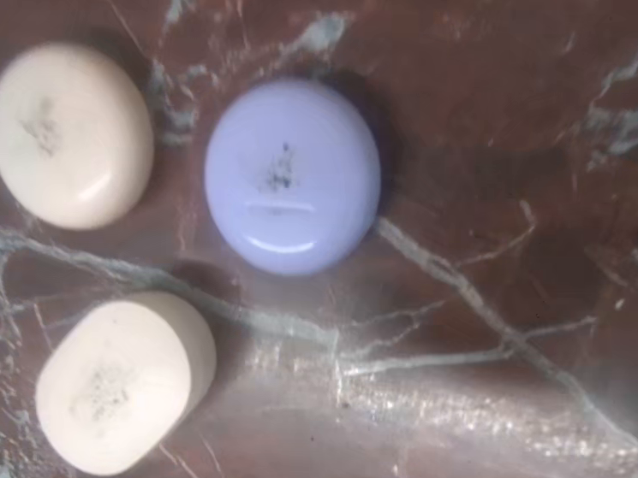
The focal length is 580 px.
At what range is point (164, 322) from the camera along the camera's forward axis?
0.17 meters

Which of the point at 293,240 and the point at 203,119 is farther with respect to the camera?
the point at 203,119

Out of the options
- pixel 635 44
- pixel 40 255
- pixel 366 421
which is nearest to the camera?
pixel 635 44

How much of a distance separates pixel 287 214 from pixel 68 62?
2.92 inches

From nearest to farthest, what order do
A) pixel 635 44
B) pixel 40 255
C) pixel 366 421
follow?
1. pixel 635 44
2. pixel 366 421
3. pixel 40 255

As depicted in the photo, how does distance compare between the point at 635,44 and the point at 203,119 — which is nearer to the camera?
the point at 635,44

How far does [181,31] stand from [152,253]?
0.210ft

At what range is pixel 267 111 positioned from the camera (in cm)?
15.8

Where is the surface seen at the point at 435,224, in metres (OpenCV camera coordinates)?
(0.034, -0.003, 0.169)

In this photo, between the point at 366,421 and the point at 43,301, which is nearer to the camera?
the point at 366,421

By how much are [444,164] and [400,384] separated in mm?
63

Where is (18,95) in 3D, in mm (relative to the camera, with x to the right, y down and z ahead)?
(-85, -37, 177)

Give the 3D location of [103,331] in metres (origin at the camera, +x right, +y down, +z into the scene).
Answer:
(-0.063, 0.026, 0.172)

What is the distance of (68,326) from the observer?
206 millimetres

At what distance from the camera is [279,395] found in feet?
0.61

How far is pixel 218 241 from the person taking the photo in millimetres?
188

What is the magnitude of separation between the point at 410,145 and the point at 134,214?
91mm

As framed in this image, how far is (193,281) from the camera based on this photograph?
0.628 feet

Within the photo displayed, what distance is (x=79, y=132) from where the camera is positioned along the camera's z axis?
0.17 m

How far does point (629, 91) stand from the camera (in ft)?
0.50

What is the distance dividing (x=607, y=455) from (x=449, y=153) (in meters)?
0.10

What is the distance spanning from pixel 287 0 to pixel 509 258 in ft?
0.30

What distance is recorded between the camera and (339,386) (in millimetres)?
181
